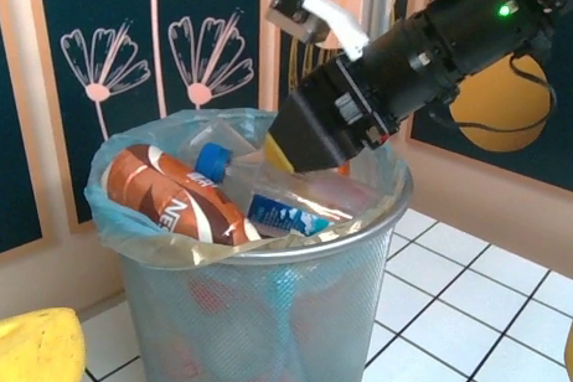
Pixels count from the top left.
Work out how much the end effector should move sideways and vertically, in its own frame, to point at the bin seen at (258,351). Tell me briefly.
Move 4.5 cm to the left and 20.9 cm down.
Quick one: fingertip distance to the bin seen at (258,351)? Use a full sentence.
The bin seen at (258,351) lies roughly 28.1 cm from the fingertips.
